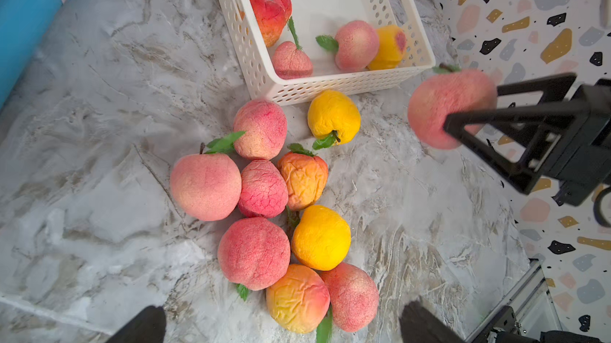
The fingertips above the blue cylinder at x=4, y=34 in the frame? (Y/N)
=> N.
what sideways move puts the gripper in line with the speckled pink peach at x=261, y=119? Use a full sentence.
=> The side-to-side move that centers the gripper on the speckled pink peach at x=261, y=119 is 2.3 centimeters to the left.
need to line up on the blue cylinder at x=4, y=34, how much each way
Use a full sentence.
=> Depth aside, aligning with the blue cylinder at x=4, y=34 needs a move of 23.3 centimeters to the left and 9.6 centimeters up.
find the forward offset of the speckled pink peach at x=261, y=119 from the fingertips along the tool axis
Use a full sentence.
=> Counting only the direction the gripper points, the speckled pink peach at x=261, y=119 is ahead of the jaw tips by 19.9 centimeters.
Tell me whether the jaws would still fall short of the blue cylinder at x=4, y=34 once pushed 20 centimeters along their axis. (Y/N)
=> N
